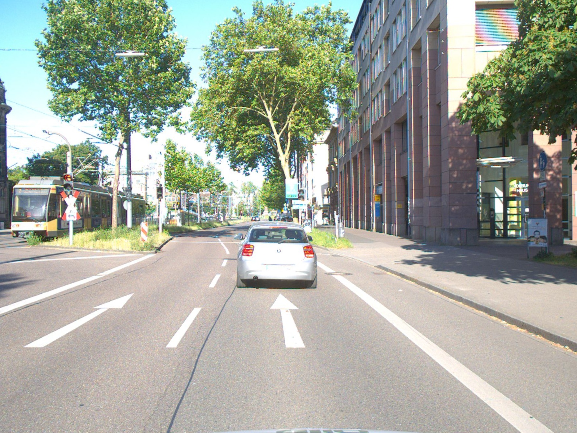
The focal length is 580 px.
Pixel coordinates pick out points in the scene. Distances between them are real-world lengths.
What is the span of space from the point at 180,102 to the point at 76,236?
8.35 metres

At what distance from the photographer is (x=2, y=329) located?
793cm

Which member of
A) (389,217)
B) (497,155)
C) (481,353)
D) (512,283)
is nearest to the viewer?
(481,353)

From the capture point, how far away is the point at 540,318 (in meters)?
8.50

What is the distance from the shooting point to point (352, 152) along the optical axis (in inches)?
2518

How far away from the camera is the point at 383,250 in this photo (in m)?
25.7

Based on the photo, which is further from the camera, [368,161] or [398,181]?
[368,161]

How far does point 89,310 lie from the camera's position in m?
9.52

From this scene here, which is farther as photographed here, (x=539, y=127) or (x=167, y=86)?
(x=167, y=86)

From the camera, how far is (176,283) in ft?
44.9

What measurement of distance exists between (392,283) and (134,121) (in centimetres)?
2324

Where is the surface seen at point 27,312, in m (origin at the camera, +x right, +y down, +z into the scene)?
(-4.08, 1.43, 9.13)

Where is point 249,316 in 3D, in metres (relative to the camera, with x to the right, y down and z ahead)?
(-0.62, 1.48, 9.10)

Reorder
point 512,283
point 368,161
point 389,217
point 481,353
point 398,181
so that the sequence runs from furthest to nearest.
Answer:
1. point 368,161
2. point 389,217
3. point 398,181
4. point 512,283
5. point 481,353

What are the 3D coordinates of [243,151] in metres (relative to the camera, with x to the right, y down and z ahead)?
(-4.55, -6.28, 58.74)

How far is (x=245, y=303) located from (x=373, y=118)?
133 feet

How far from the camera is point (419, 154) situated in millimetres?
33847

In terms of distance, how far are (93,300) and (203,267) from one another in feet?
23.9

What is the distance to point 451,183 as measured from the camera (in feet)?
86.6

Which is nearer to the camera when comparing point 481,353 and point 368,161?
point 481,353

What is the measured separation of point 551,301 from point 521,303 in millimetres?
557

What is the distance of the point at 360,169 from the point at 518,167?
25230mm

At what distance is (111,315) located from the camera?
9032 mm
